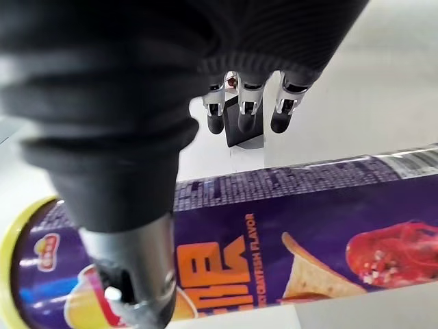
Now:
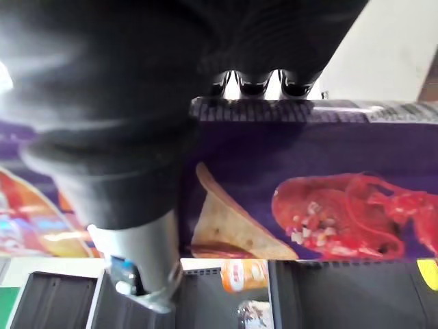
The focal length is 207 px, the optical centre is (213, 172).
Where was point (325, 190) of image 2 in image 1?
moved
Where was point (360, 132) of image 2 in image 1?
moved
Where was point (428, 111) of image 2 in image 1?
out of view
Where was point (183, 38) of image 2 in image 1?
on the gripper
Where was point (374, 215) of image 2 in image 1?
moved
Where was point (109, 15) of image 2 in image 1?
on the gripper
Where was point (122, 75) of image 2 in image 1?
on the gripper
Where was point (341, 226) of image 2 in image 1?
moved
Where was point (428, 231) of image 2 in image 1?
out of view
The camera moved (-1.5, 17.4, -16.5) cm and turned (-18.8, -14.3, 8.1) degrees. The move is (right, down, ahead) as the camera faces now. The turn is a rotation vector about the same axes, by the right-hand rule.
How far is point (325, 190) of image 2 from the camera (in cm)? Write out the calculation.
Match in image 1: it moved, so can't triangulate
Estimated depth ≈ 8.0 cm
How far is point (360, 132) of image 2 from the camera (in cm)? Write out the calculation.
Match in image 1: it moved, so can't triangulate
Estimated depth ≈ 7.7 cm
